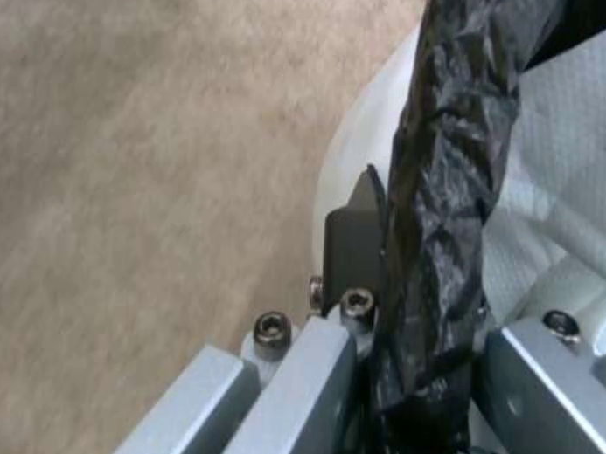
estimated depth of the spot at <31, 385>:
0.36 m
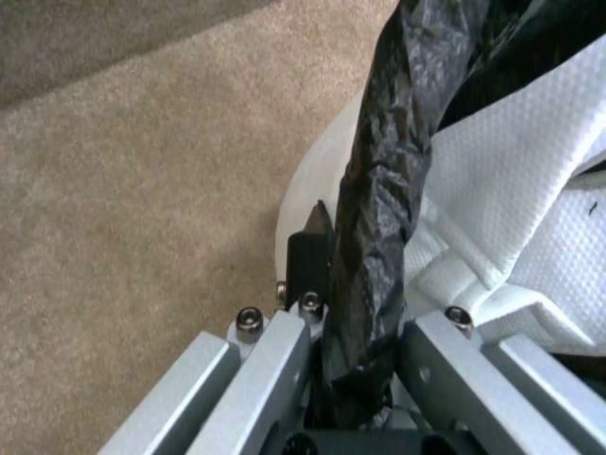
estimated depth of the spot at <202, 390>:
0.07 m
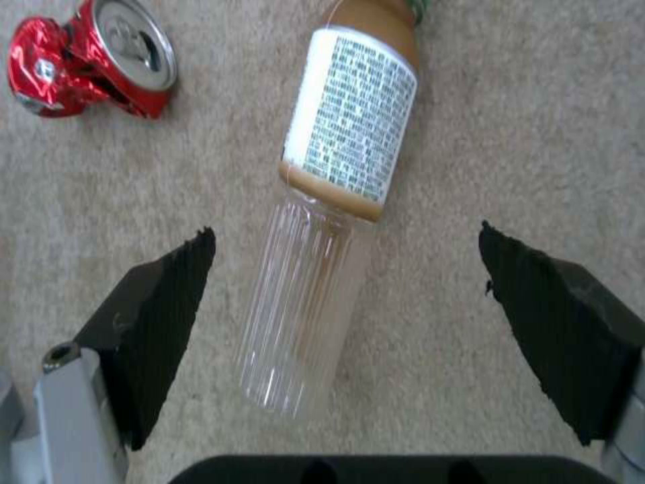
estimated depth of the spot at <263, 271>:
0.19 m
